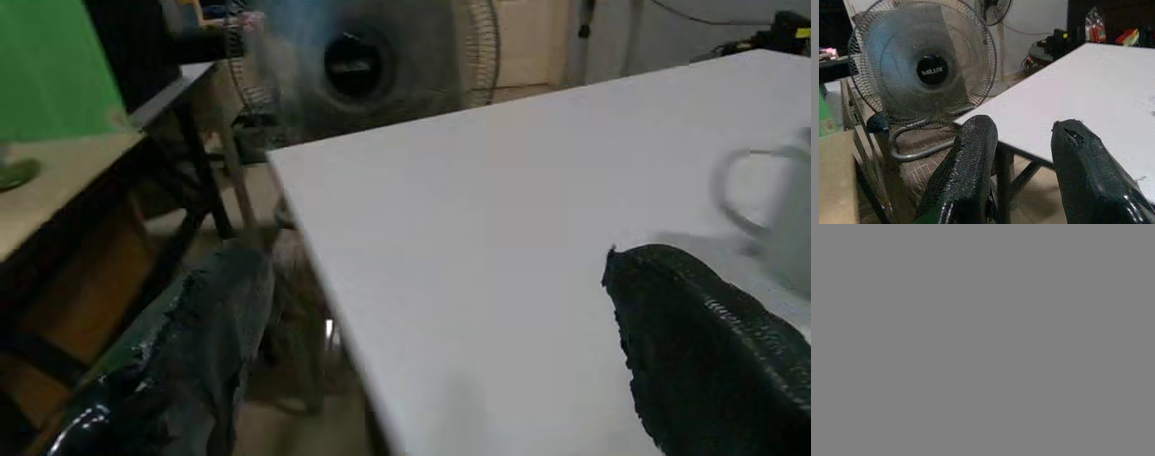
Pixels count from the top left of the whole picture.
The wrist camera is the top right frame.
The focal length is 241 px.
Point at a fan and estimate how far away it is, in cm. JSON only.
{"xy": [923, 59], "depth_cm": 73.1}
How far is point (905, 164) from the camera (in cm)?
77.1
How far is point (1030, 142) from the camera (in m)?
0.384
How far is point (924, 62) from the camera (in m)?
0.736
